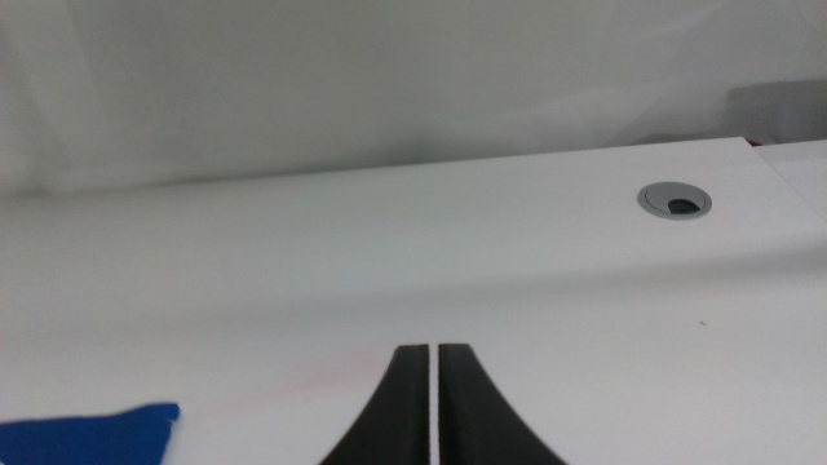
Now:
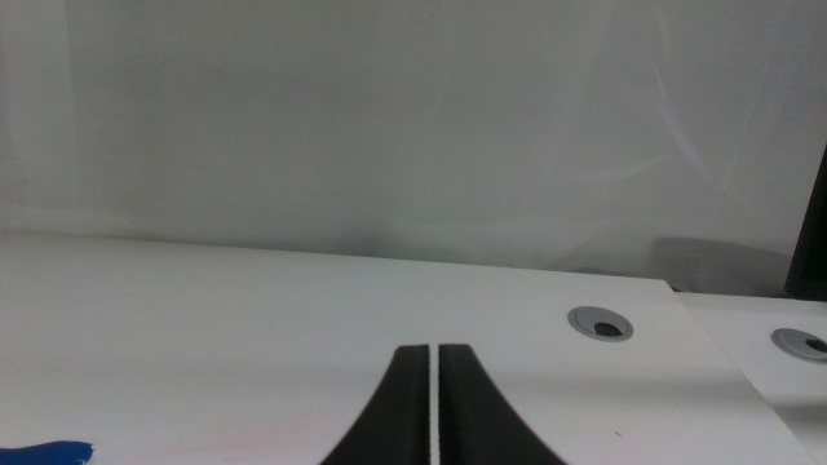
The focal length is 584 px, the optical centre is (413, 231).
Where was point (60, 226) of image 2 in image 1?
[110, 182]
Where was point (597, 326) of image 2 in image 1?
[671, 204]
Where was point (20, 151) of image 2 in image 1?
[50, 115]
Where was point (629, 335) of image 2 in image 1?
[708, 208]
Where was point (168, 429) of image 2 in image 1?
[246, 378]
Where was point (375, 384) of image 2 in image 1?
[440, 303]
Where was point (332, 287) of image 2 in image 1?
[383, 205]
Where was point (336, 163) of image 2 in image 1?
[365, 70]
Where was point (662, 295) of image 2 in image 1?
[740, 154]
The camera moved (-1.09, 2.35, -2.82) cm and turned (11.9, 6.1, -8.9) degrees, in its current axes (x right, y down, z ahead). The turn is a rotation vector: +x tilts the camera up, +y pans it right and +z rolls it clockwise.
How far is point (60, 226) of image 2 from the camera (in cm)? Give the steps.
Match in image 1: (110, 182)
Lens distortion: small
Without the rotation = (110, 182) rotated by (-11.9, -6.1, 8.9) degrees = (30, 250)
Disparity in x = 30 − 60 = -30 px
Pixels from centre = 30 − 413 = -383 px
Depth = (focal length × move right − pixels from centre × move ahead) / disparity = (584 × (-1.09) − (-383) × (-2.82)) / (-30) = (-636.56 − 1080.06) / (-30) = -1716.62 / (-30) = 57.2 cm
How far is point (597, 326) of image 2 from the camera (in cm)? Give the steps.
Match in image 1: (671, 204)
Lens distortion: small
Without the rotation = (671, 204) rotated by (-11.9, -6.1, 8.9) degrees = (596, 359)
Disparity in y = 359 − 326 = 33 px
Pixels from centre = 359 − 231 = 128 px
Depth = (focal length × move down − pixels from centre × move ahead) / disparity = (584 × 2.35 − 128 × (-2.82)) / 33 = (1372.4 − (-360.96)) / 33 = 1733.36 / 33 = 52.5 cm
